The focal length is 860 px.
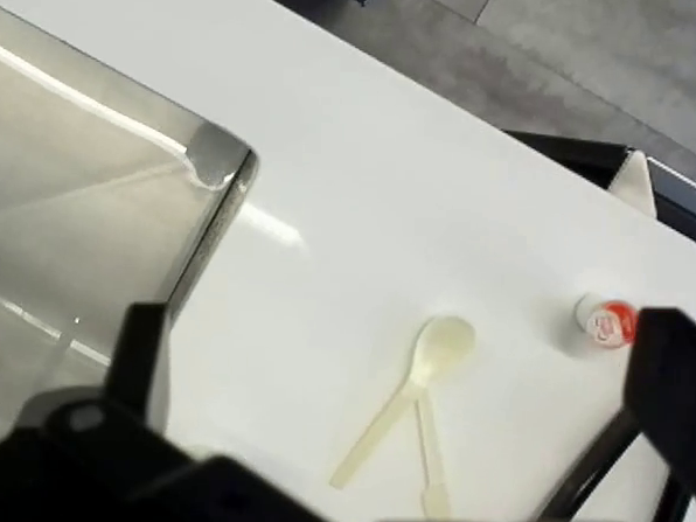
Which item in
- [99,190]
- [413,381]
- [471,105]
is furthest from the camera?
[471,105]

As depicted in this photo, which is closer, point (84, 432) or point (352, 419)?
point (84, 432)

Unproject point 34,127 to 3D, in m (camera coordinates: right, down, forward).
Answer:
(-0.254, -0.108, 0.668)

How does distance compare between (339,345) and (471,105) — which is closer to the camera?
(339,345)

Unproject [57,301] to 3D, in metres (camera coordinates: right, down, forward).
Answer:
(-0.246, 0.035, 0.702)

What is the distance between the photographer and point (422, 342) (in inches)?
22.99

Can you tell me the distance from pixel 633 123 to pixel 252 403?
1.091 metres

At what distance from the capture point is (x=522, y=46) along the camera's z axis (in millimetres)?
1424

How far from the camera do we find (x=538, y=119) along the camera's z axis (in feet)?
4.770

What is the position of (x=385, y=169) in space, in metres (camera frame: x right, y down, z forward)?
(0.023, -0.059, 0.561)

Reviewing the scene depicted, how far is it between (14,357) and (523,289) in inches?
16.62

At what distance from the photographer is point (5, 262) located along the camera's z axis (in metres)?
0.689

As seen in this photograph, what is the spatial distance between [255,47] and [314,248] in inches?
5.30

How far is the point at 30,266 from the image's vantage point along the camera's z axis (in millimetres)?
693

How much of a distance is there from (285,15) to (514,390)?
29.2cm

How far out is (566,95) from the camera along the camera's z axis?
1.452 metres

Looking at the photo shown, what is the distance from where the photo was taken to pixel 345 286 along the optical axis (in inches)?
22.50

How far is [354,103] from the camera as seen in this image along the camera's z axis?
55.0 centimetres

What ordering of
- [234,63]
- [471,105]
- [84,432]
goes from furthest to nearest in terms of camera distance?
[471,105]
[234,63]
[84,432]

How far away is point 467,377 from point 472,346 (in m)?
0.023

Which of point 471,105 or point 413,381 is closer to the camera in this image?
point 413,381

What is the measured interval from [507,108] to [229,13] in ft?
3.203

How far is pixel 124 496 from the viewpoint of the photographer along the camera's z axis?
9.4cm
